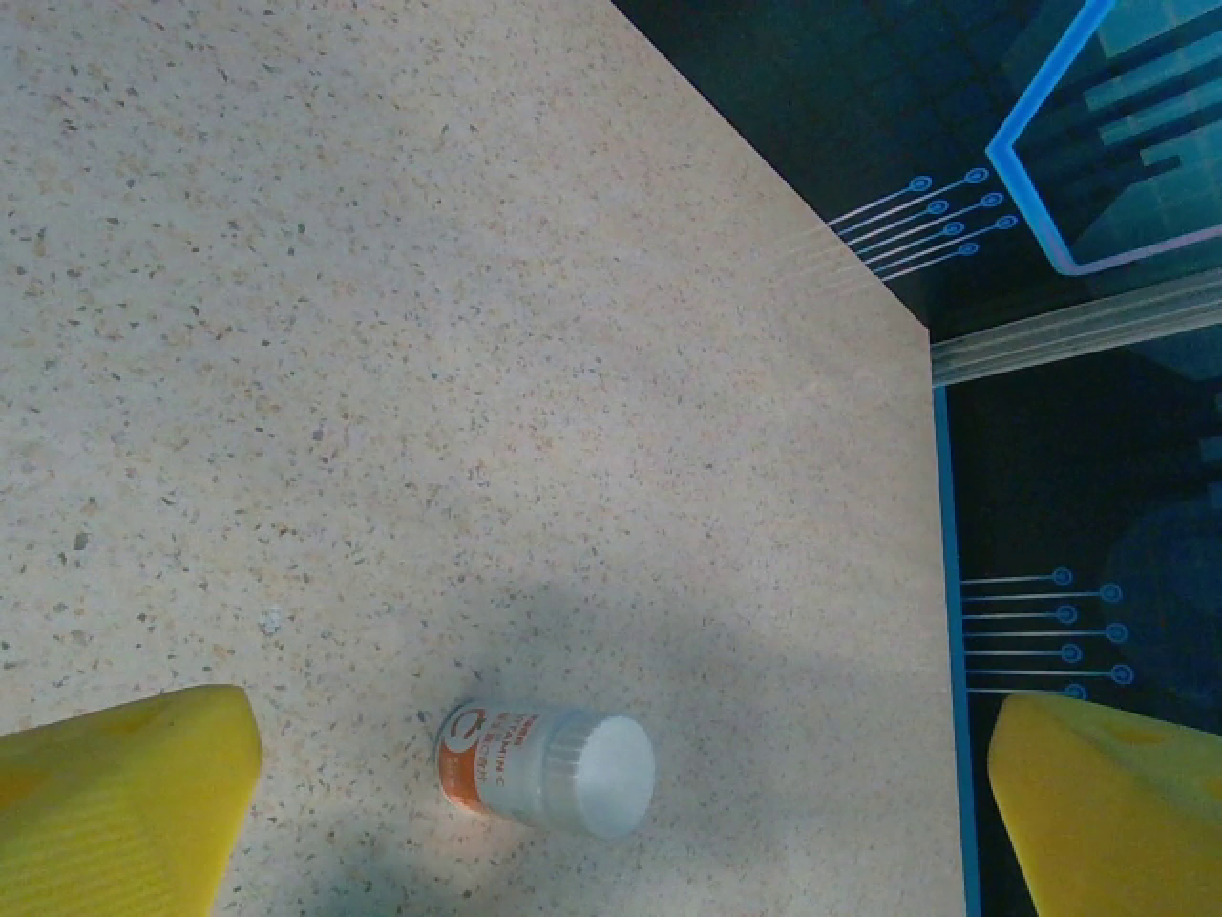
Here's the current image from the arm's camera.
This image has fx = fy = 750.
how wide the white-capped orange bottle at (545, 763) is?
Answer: 4 cm.
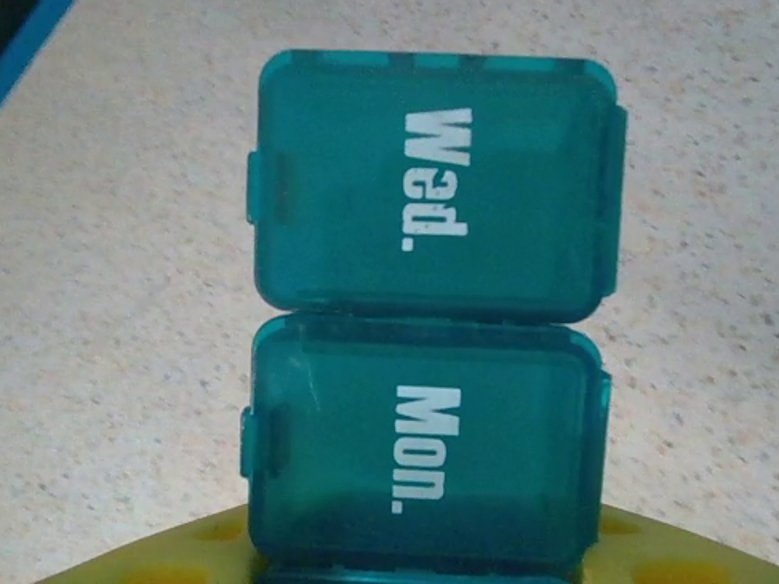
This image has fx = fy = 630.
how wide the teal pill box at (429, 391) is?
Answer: 3 cm.
